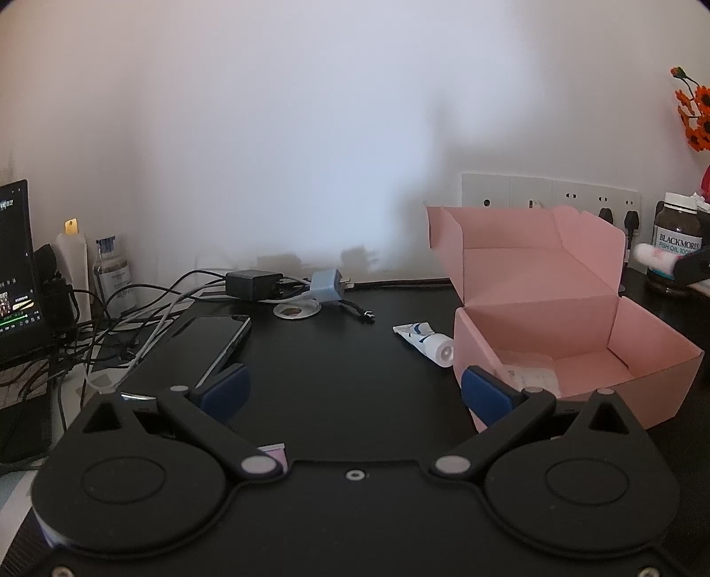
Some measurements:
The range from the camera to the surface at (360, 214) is 18.5 inches.
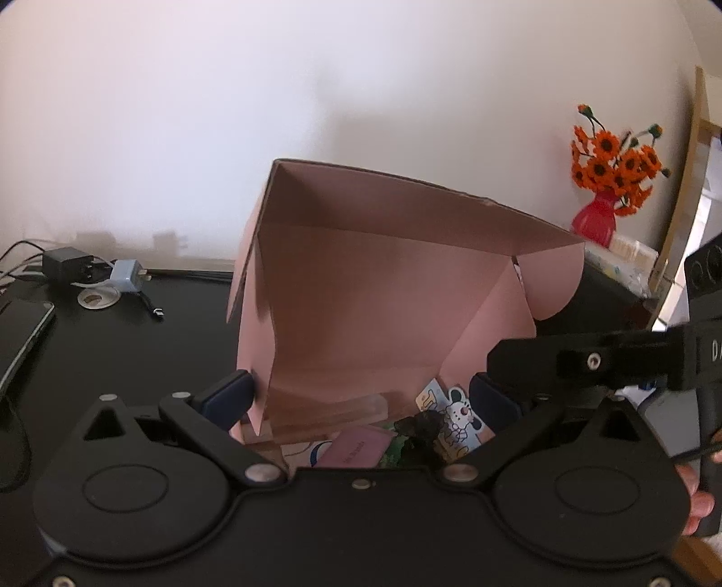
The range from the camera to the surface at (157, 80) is 12.1 inches.
